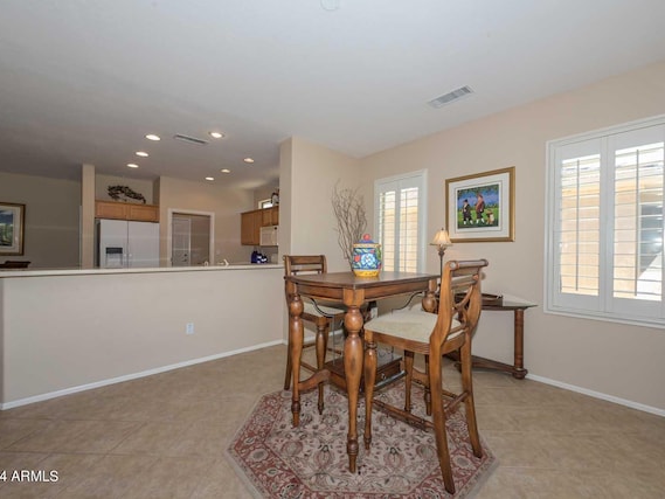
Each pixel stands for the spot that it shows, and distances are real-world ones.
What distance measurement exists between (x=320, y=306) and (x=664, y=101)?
293cm

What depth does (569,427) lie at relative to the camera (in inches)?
77.2

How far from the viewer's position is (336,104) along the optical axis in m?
2.91

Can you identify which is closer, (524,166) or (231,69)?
(231,69)

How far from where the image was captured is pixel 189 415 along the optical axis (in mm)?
2227

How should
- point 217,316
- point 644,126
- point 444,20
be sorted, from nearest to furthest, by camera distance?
point 444,20 < point 644,126 < point 217,316

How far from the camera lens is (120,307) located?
114 inches

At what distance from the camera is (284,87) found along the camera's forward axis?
2617 mm

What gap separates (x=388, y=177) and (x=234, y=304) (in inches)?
101

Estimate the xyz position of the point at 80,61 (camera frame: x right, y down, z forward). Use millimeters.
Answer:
(-1829, -1371, 2313)

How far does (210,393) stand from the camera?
258cm

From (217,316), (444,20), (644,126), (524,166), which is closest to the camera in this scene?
(444,20)

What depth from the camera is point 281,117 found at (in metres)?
3.20

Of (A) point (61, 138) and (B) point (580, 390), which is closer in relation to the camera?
(B) point (580, 390)

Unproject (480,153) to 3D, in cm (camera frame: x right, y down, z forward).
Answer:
(157, -101, 313)

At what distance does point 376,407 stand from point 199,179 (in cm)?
566

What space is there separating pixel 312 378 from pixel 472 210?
2.39 metres

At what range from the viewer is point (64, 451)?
6.06 ft

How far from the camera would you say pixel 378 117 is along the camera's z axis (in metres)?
3.18

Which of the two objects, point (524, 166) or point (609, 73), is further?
point (524, 166)

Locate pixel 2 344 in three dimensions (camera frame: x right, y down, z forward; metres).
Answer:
(-2.44, 0.70, 2.39)

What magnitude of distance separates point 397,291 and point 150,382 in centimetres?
245

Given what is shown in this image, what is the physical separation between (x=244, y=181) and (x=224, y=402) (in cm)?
474
